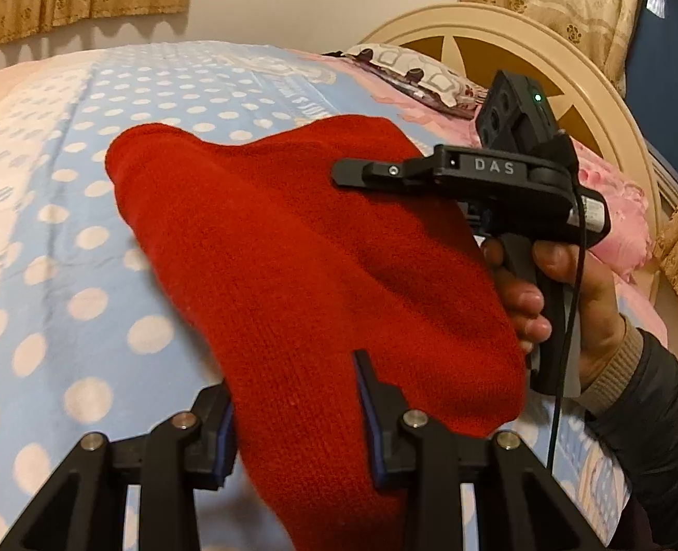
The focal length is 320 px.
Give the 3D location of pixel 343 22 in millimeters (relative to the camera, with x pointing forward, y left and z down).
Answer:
(1567, -86, -1621)

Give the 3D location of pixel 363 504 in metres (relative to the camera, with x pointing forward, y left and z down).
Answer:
(0.069, -0.008, 0.061)

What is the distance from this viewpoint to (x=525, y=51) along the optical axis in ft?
2.719

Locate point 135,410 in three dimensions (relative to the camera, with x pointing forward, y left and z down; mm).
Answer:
(131, 105, 72)

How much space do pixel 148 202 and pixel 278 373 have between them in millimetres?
101

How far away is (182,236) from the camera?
0.369 ft

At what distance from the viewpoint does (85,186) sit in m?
0.233

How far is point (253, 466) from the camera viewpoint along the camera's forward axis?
78 mm

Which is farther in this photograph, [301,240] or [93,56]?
[93,56]

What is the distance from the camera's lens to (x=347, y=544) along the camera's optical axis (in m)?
0.067

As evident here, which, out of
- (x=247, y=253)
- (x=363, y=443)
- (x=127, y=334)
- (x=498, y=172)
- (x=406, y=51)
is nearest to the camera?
(x=363, y=443)

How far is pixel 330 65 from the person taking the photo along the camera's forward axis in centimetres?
93.3

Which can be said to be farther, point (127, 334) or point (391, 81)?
point (391, 81)

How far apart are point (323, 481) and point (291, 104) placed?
1.937 feet

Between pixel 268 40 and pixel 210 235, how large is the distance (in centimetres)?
224.1

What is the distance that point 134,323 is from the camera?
16.5 cm

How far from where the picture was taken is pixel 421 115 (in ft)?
2.492

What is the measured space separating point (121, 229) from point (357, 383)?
0.230m

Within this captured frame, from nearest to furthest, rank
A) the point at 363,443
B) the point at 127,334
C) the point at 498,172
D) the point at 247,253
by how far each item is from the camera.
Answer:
the point at 363,443 → the point at 247,253 → the point at 498,172 → the point at 127,334

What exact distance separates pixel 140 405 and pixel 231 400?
9.2cm

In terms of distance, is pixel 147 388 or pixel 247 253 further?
pixel 147 388

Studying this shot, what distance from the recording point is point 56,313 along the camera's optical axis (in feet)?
0.472

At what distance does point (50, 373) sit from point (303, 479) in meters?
0.162
